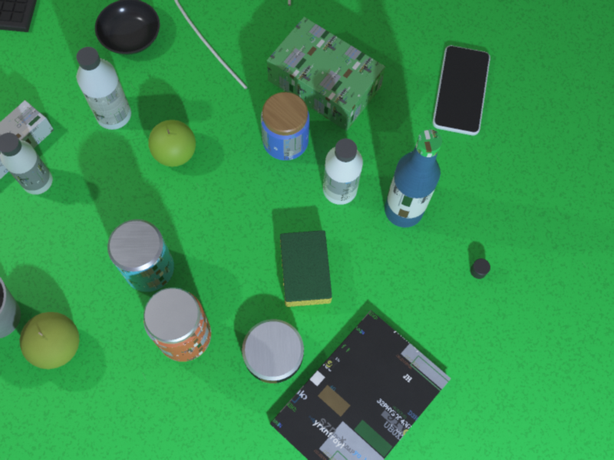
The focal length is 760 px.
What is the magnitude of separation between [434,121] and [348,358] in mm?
404

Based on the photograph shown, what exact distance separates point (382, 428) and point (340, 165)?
365mm

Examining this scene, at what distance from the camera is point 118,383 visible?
1057 millimetres

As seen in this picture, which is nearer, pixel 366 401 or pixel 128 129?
pixel 366 401

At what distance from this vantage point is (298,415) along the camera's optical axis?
103.2 centimetres

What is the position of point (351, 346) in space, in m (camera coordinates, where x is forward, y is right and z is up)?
(1.066, 0.063, -0.163)

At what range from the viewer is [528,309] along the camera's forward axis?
1104mm

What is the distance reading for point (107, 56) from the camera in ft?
4.059

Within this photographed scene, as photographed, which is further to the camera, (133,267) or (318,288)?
(318,288)

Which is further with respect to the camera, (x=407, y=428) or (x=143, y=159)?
(x=143, y=159)

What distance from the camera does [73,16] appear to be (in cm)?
126.2

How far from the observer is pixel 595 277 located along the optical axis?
1.123m

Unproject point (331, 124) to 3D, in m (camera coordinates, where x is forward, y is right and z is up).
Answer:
(1.202, 0.040, 0.167)

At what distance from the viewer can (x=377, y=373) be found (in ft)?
3.457

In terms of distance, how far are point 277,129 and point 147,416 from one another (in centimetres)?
44.0

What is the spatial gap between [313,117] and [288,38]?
12.8 cm

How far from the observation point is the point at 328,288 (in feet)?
3.528
